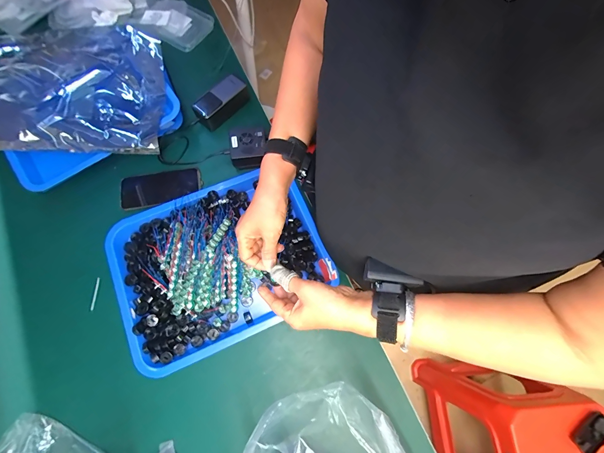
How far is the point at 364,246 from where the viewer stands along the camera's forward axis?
0.353 m

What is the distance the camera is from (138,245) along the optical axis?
54.2 centimetres

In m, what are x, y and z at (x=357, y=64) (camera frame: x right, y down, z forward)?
(0.045, -0.133, 0.229)

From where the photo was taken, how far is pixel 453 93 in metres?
0.172

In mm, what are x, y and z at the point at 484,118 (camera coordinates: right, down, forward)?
(108, -64, 165)

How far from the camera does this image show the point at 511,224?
0.180 m

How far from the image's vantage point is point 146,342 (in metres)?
0.486

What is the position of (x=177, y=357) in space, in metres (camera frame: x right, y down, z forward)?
(-0.214, 0.225, 0.480)

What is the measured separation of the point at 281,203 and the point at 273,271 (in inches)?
3.72

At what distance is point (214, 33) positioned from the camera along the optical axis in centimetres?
73.6

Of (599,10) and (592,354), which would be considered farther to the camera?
(592,354)

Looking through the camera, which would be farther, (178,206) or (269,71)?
(269,71)

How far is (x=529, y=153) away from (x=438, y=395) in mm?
1178

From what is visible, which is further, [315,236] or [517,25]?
[315,236]

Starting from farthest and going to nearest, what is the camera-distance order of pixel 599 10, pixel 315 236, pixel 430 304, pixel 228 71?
pixel 228 71 > pixel 315 236 > pixel 430 304 > pixel 599 10

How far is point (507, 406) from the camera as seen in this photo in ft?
2.534

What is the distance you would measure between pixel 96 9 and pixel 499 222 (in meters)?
0.954

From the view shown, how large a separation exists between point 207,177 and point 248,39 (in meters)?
0.610

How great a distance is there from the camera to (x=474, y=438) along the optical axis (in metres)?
1.118

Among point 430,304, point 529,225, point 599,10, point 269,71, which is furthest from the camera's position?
point 269,71

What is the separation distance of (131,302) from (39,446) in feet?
0.819

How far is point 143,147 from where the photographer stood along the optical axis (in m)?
0.552

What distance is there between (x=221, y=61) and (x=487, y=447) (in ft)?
5.407
